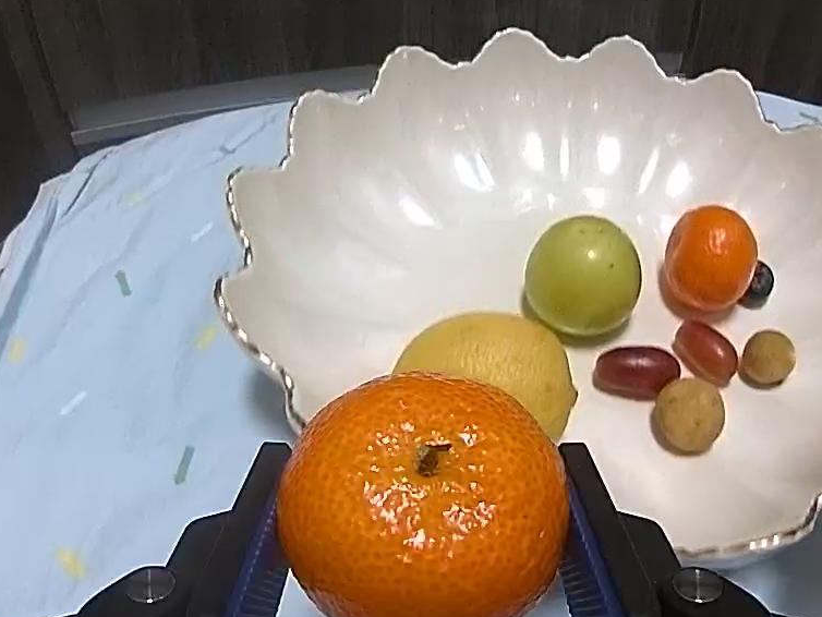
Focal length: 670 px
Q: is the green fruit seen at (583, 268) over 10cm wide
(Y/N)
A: N.
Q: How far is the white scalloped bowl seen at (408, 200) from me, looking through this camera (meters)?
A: 0.320m.
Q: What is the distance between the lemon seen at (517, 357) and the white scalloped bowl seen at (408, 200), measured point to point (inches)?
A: 5.4in.
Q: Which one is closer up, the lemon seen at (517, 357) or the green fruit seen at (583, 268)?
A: The lemon.
